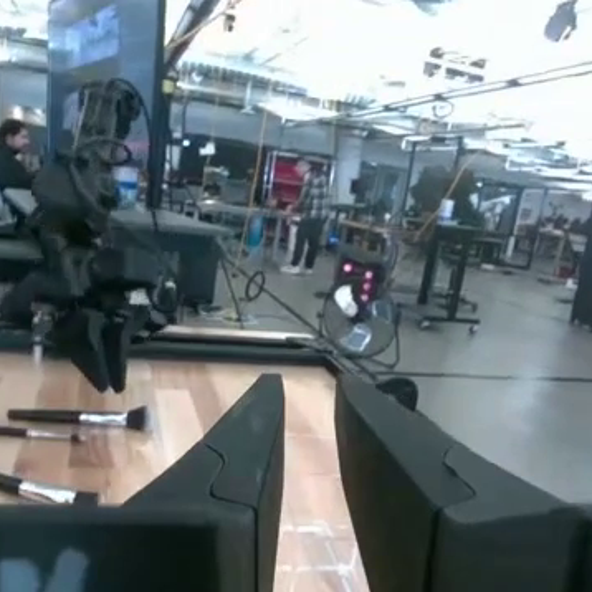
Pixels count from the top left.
The forward distance from the fingertips along the gripper's axis to the silver ferrule at pixel (33, 488) is 24.3 cm.
In gripper coordinates, the vertical delta from the gripper's pointing axis to the silver ferrule at pixel (33, 488) is 22.8 cm down.
Relative to the end effector, the silver ferrule at pixel (33, 488) falls on the left.
